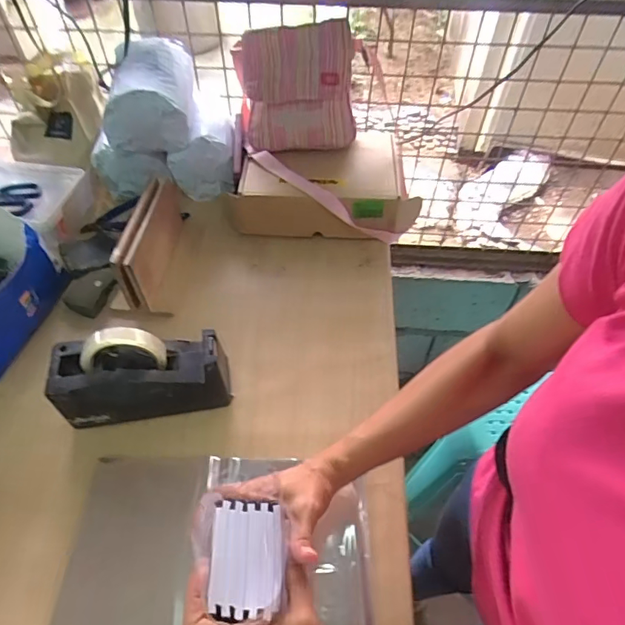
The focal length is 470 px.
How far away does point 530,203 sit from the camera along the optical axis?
1202 millimetres

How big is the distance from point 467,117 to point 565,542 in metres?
0.947

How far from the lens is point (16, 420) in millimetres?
618

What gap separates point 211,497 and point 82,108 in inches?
31.96

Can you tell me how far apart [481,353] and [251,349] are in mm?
357

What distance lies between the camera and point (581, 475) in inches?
9.06

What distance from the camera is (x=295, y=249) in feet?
2.716

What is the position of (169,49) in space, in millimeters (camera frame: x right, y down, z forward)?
(-250, -460, 820)

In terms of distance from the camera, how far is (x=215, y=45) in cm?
88.0

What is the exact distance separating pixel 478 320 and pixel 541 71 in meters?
0.690

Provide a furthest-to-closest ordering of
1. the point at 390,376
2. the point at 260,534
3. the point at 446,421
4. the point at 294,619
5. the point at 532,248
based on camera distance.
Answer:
the point at 532,248, the point at 390,376, the point at 446,421, the point at 260,534, the point at 294,619

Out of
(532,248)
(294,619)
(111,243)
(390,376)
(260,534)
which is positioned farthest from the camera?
(532,248)

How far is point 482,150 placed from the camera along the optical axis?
1.062 m

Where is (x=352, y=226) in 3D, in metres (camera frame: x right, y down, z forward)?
(0.069, -0.150, 0.825)

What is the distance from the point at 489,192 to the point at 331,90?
0.533 meters

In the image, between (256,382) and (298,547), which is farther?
(256,382)

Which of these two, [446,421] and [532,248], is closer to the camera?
[446,421]

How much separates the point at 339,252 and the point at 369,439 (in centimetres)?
44.2

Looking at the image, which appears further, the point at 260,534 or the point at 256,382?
the point at 256,382

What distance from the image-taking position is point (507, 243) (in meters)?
1.298

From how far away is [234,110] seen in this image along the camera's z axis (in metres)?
1.018

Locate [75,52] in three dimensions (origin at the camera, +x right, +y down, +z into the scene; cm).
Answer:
(-44.8, -48.9, 87.9)

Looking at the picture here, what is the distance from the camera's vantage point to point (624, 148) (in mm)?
1047
